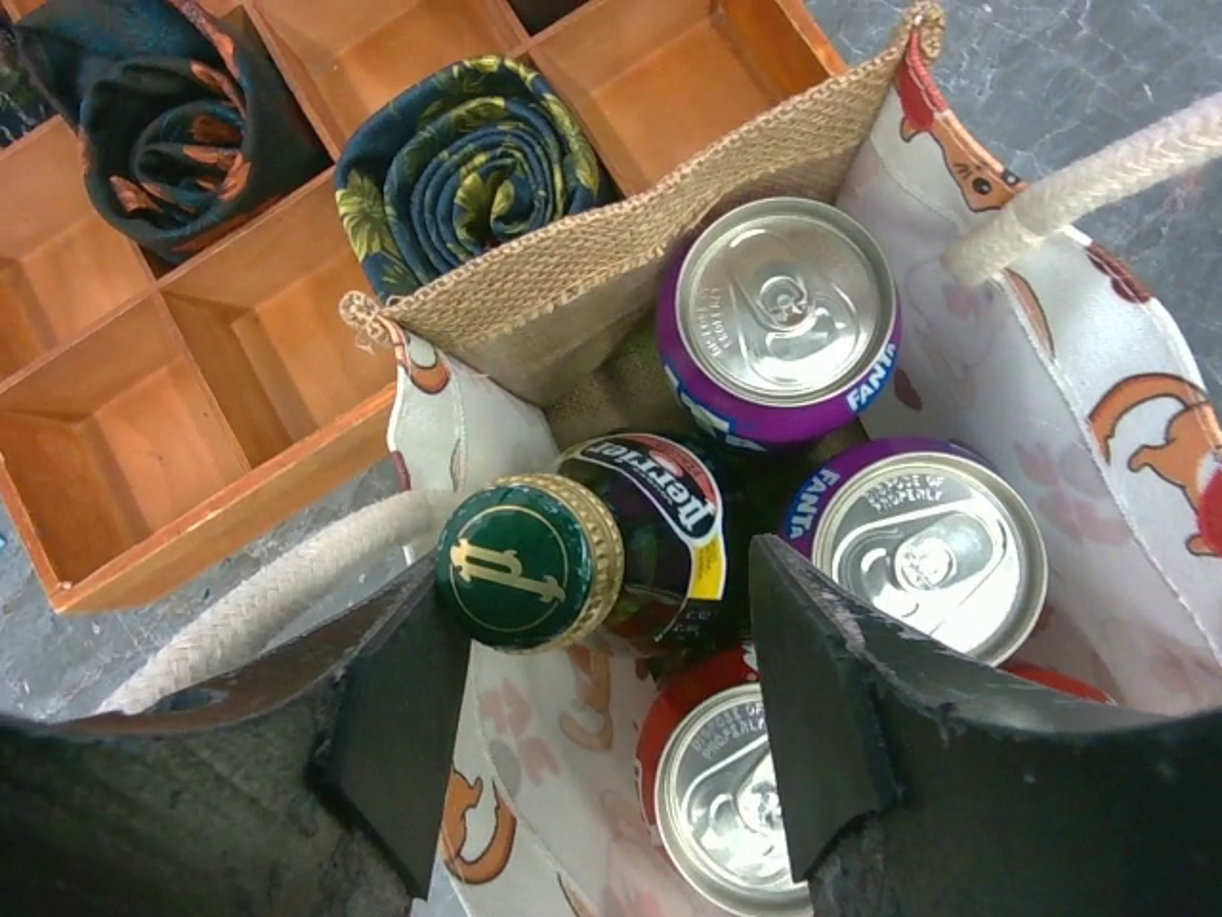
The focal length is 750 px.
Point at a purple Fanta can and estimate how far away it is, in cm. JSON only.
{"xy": [778, 316], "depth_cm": 18.5}
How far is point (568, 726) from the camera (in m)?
0.213
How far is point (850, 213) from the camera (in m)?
0.194
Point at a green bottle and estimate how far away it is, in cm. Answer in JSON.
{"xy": [600, 553], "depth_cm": 11.7}
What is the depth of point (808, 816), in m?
0.101
